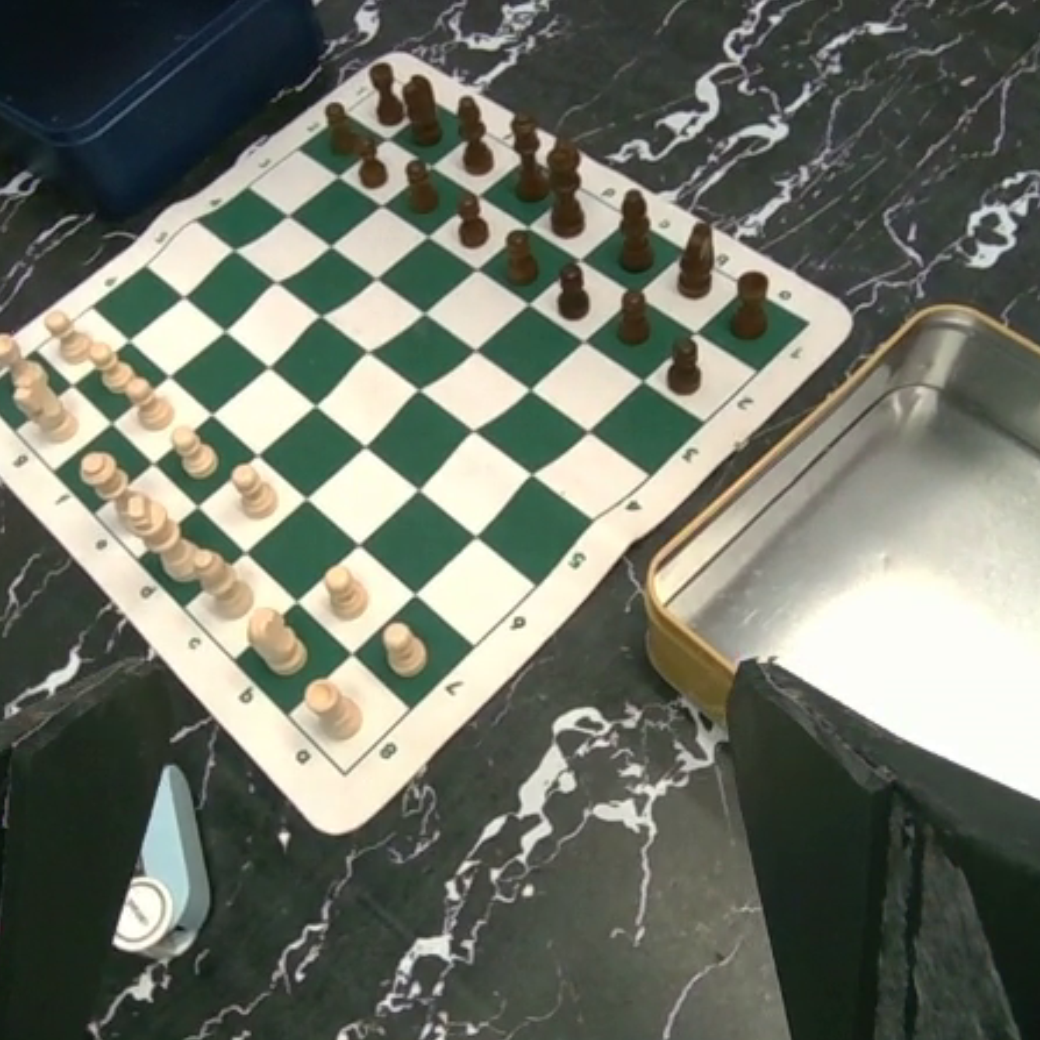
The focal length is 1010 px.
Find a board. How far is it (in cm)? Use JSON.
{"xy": [475, 443], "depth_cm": 46.3}
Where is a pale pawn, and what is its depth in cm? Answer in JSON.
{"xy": [331, 706], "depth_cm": 38.6}
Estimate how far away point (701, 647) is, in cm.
35.0
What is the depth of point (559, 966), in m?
0.360
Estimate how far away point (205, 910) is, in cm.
38.2
